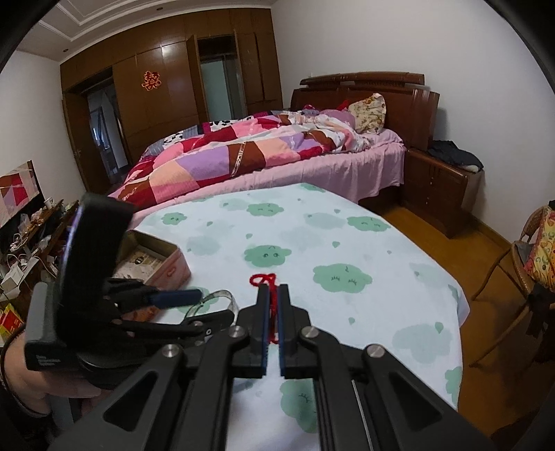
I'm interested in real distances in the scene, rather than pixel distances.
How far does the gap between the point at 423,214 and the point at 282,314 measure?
157.7 cm

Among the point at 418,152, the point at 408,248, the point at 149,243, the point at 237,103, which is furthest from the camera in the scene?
the point at 237,103

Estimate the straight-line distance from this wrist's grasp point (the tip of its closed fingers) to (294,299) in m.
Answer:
0.11

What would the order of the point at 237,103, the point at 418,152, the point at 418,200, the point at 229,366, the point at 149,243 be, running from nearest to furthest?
the point at 229,366, the point at 149,243, the point at 418,152, the point at 418,200, the point at 237,103

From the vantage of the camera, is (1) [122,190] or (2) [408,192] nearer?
(1) [122,190]

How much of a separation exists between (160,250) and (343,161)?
3.503 feet

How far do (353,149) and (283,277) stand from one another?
1.17m

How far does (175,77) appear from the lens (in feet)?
7.37

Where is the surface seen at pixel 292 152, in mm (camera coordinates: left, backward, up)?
(-116, -1067, 451)

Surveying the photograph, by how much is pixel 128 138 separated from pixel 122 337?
3.46 meters

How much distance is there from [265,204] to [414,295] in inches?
11.66

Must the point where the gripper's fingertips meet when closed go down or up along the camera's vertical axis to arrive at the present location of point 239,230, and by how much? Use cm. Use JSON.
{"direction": "up", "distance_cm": 4.6}

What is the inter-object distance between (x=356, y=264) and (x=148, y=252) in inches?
12.89

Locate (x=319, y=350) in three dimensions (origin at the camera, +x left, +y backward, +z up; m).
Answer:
(-0.018, -0.067, -0.041)

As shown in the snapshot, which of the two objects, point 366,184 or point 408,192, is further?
point 408,192

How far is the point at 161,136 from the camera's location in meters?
2.65

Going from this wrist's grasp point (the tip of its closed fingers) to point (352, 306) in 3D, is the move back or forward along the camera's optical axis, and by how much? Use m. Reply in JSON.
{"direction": "forward", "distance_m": 0.079}

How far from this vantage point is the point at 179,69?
86.62 inches

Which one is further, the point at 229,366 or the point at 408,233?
the point at 408,233

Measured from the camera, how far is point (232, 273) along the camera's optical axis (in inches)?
10.93

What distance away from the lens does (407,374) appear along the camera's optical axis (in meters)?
0.05

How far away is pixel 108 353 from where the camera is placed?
0.08m

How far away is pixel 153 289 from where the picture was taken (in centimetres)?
18.0

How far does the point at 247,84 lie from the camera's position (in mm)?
2684

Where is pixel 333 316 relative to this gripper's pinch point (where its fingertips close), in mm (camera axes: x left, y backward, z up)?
(-64, -75, -46)

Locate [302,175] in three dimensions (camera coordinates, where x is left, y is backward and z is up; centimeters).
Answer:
(-15.6, -102.0, 30.4)

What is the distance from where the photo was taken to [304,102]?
88.22 inches
